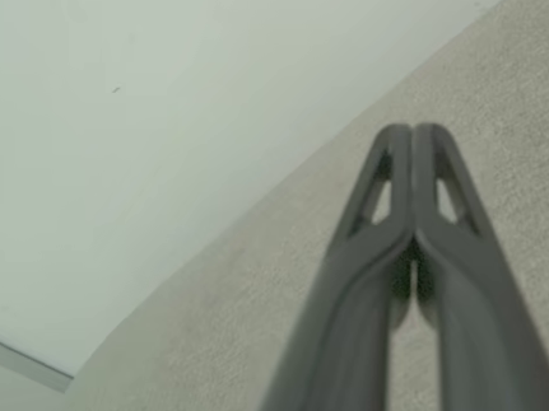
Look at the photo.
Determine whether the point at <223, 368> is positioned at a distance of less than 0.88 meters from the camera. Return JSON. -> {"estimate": true}
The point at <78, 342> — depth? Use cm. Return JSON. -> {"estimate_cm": 117.7}
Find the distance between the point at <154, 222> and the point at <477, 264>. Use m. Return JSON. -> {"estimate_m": 0.876}
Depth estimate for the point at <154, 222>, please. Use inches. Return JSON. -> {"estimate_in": 36.5}
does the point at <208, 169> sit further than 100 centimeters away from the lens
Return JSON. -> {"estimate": false}
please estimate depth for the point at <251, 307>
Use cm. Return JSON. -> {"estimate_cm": 45.2}
